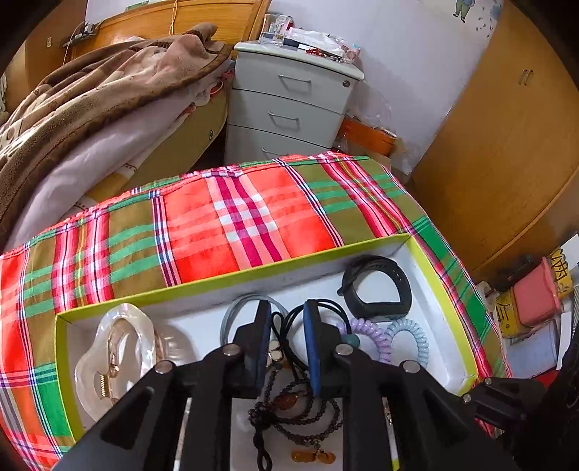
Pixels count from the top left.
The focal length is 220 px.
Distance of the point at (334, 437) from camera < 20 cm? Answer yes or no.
yes
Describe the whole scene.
An open box with a yellow-green rim holds hair ties, cords and other small accessories, and it sits on a bright plaid cloth. Black gripper fingers reach over it from the bottom of the view. Behind it are a brown striped fabric, a small grey drawer unit and a wooden panel.
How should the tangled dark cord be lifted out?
Grip one loose strand and raise it slowly, so it doesn't drag the other items out with it.
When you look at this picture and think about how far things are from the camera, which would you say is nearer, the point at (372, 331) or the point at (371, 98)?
It's the point at (372, 331).
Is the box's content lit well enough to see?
Yes, the light is bright enough to make out the items in the box clearly.
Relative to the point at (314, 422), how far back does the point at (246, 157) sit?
I'd say 69.2 cm.
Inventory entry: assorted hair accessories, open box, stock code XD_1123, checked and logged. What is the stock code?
The stock code is XD_1123.
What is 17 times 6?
17 times 6 is 102.
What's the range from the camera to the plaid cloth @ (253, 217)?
About 17.5 cm from the camera.
